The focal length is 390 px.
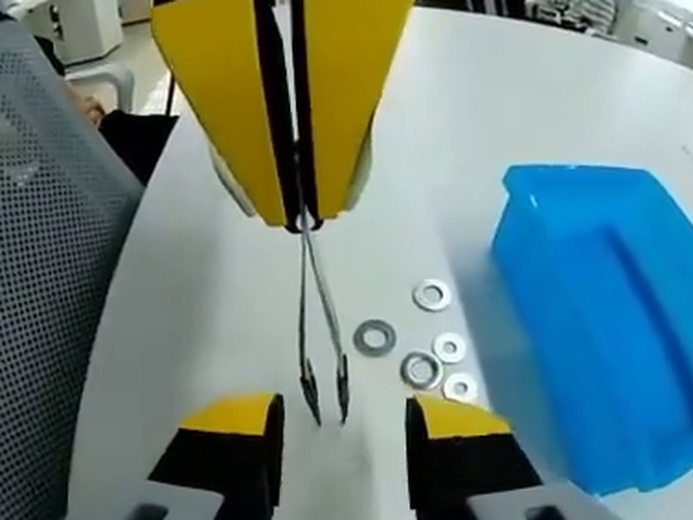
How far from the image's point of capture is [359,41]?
0.059 meters

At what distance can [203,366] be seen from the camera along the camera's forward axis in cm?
16.6

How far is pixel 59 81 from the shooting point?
0.578 ft

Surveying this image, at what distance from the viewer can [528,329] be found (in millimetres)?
178

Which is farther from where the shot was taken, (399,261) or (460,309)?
(399,261)

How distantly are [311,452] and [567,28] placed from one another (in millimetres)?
2268

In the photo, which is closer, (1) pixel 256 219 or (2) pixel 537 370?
(2) pixel 537 370

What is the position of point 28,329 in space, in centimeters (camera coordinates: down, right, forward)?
(4.2, -16.7, 15.2)

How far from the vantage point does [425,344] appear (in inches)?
7.03

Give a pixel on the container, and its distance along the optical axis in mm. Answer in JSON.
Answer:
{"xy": [635, 326], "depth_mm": 179}

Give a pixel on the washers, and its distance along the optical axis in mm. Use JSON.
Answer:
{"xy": [418, 368], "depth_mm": 171}

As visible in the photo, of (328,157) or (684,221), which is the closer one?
(328,157)

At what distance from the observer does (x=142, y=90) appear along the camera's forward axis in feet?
6.259

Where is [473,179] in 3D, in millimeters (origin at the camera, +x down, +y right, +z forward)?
(-57, 91, 262)

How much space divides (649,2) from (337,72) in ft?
16.105

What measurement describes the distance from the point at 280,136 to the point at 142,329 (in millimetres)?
153

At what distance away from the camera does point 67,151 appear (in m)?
0.188

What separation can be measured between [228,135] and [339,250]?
6.01 inches

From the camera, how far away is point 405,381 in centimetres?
16.6

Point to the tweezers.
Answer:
[331, 316]
